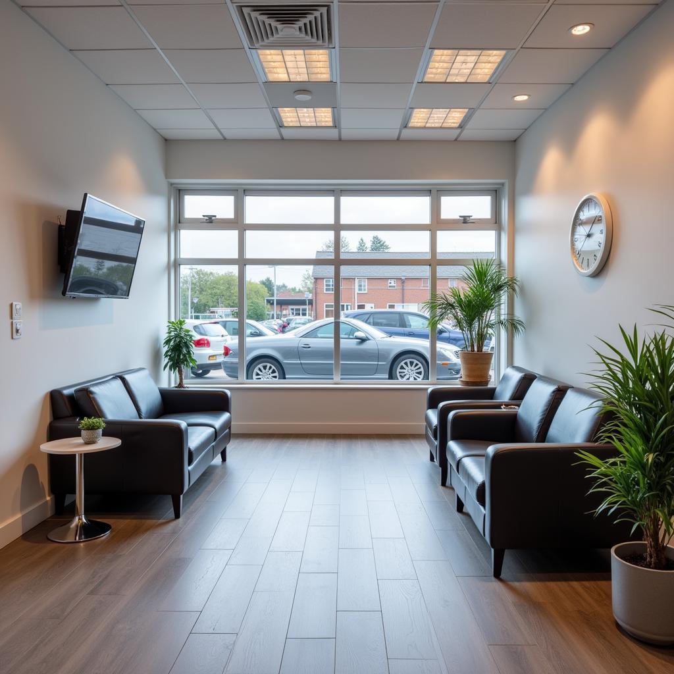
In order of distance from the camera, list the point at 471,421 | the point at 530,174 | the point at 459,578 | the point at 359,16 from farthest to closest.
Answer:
the point at 530,174
the point at 471,421
the point at 359,16
the point at 459,578

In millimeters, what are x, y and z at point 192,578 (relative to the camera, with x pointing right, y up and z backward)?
(-697, -1163, -2652)

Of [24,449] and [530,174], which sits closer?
[24,449]

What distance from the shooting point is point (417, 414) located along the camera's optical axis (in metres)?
5.87

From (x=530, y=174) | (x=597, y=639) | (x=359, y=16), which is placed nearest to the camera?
(x=597, y=639)

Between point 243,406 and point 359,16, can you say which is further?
point 243,406

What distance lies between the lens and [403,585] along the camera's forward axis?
2.59 meters

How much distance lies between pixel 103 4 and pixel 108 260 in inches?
63.7

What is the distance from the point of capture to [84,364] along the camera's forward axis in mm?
3969

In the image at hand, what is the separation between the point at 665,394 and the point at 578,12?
2.30 m

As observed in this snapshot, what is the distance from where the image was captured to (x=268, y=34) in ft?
11.3

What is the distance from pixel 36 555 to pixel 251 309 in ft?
11.7

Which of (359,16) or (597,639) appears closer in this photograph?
(597,639)

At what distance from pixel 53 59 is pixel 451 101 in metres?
2.96

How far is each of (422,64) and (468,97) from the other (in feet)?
2.49

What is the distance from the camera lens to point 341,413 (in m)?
5.89

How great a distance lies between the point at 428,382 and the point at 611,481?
3437mm

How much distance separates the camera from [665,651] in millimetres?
2066

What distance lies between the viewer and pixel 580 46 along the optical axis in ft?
11.6

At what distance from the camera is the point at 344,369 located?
20.1 ft

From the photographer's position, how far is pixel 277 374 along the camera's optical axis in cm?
609

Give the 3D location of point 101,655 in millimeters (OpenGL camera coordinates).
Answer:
(-865, -1168, -2016)

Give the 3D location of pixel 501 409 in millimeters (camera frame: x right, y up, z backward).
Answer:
(1195, -529, -4004)
